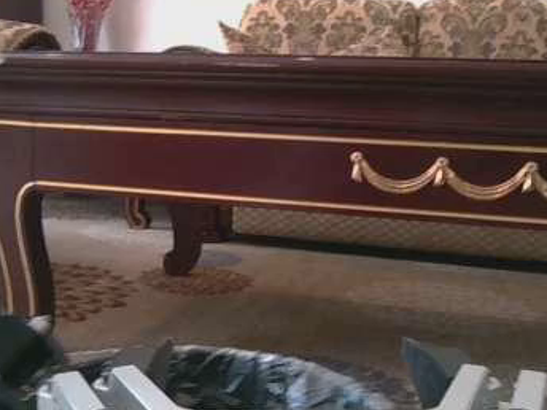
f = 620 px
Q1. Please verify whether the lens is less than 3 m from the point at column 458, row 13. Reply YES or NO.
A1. YES

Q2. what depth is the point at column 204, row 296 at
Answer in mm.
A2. It's 1498 mm away.

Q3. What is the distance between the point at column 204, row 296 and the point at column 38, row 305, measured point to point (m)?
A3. 0.541 m or so.

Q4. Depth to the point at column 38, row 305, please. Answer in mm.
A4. The depth is 1006 mm.

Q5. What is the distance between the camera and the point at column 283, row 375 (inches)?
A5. The depth is 13.7 in.

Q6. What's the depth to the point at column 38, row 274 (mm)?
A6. The camera is 1008 mm from the point at column 38, row 274.

